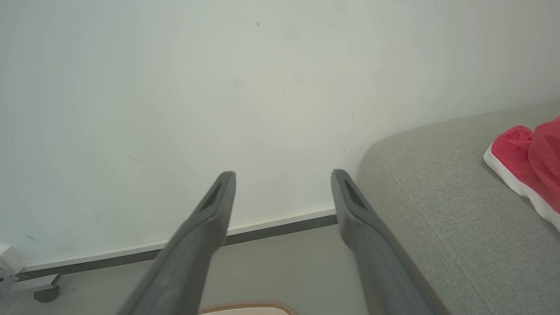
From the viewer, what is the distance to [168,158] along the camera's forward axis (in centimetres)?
65.6

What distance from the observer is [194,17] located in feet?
1.73

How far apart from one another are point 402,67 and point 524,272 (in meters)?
0.49

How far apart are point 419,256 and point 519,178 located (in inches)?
6.05

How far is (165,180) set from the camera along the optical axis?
0.68 meters

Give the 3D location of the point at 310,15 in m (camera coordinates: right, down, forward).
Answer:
(0.066, -0.301, 0.524)

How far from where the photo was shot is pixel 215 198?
10.4cm

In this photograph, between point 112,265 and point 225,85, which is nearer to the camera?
point 225,85

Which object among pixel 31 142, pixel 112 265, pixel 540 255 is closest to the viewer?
pixel 540 255

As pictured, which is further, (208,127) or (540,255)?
(208,127)

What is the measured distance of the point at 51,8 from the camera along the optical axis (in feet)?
1.69

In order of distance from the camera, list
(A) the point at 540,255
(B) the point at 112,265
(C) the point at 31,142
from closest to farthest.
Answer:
(A) the point at 540,255 → (C) the point at 31,142 → (B) the point at 112,265

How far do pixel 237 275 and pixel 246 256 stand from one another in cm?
6.5

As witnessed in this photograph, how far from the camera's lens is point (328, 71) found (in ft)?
1.86

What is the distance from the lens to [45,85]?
57.8 centimetres

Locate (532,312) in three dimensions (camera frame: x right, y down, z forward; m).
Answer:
(0.218, 0.134, 0.177)

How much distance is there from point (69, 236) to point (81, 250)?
0.06m

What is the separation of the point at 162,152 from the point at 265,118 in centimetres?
28.6

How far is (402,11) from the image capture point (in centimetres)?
51.7

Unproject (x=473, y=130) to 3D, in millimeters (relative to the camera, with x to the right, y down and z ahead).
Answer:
(353, -50, 418)

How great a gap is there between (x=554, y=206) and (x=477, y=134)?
0.687 feet

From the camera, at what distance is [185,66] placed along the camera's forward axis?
0.56 metres
